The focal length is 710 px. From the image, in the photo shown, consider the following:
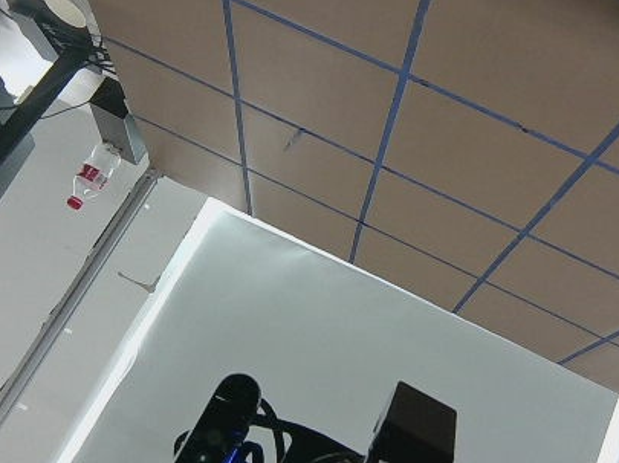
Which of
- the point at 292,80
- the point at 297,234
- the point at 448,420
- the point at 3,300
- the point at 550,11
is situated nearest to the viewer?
the point at 448,420

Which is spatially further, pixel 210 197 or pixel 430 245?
pixel 210 197

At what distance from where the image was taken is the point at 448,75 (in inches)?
31.58

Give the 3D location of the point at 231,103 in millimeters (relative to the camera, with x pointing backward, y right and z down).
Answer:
(-1112, -121, -199)

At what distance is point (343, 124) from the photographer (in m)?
1.011

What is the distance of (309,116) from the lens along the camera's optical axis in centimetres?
103.7

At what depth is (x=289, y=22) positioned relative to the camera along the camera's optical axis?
85.8cm

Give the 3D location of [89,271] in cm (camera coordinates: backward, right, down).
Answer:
(-144.2, -44.2, 8.0)

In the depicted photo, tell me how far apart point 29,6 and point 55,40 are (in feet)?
0.226

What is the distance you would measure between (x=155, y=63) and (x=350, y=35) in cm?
40.3

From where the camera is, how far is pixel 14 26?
140.8 centimetres

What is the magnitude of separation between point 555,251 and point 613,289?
0.377 feet

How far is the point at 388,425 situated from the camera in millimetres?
262

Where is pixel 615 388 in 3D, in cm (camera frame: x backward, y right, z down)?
(-140.9, 61.8, 31.8)

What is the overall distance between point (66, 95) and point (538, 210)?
3.262 feet

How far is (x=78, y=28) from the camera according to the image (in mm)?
1256

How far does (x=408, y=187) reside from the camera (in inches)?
42.51

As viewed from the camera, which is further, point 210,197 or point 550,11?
point 210,197

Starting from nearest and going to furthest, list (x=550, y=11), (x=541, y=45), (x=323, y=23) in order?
(x=550, y=11)
(x=541, y=45)
(x=323, y=23)

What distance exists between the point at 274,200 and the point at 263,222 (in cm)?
13.7

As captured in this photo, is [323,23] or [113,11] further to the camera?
[113,11]

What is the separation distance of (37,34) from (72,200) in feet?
1.426

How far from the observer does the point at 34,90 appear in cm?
128.3
